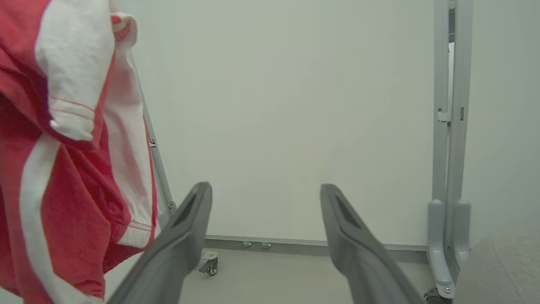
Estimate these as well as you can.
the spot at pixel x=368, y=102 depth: 31.4in
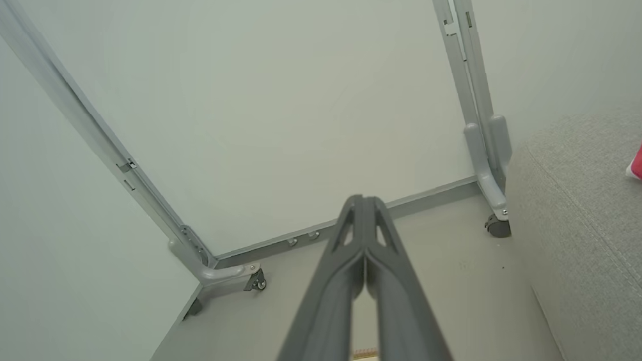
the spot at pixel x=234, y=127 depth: 35.7in
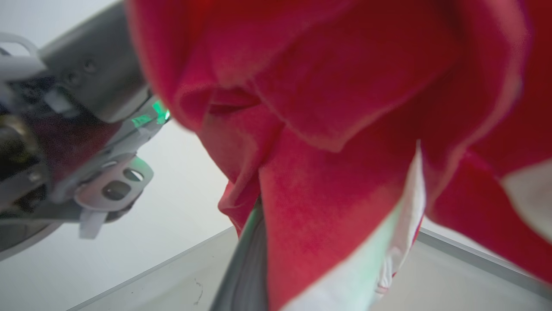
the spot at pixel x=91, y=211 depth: 3.1in
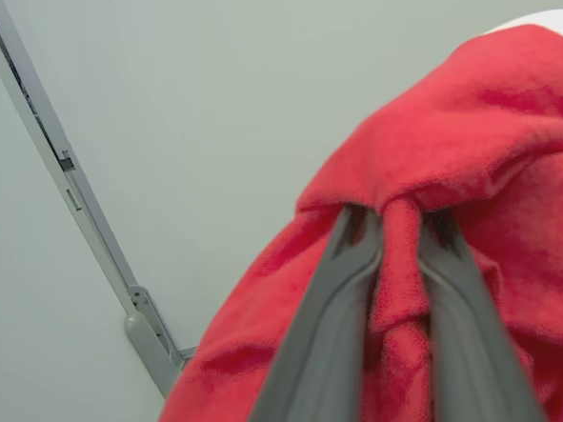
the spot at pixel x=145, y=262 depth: 35.6in
